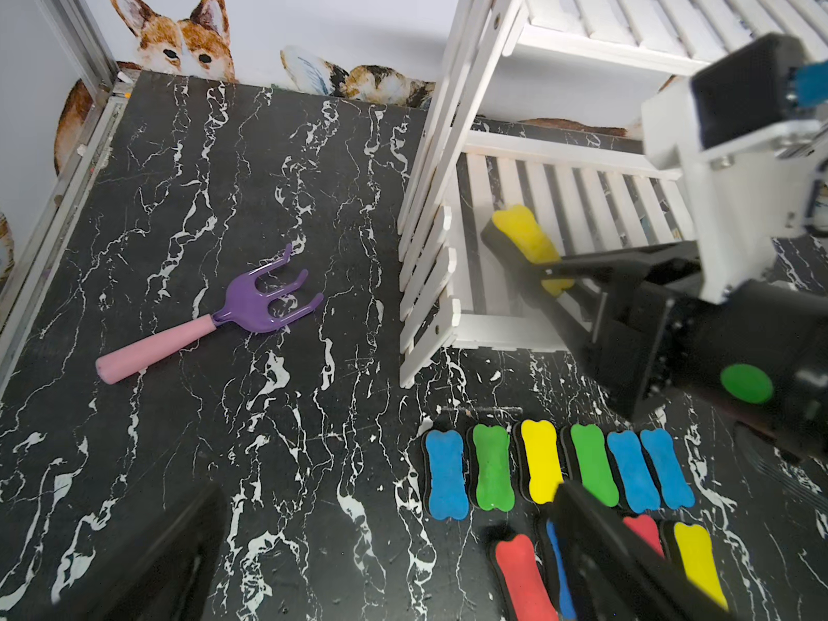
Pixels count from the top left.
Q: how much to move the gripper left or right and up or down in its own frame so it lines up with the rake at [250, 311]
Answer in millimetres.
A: left 147 millimetres; down 84 millimetres
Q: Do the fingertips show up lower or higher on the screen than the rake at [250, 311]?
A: lower
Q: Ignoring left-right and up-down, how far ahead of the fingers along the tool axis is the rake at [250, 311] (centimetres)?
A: roughly 26.0 centimetres
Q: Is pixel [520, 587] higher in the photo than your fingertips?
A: no
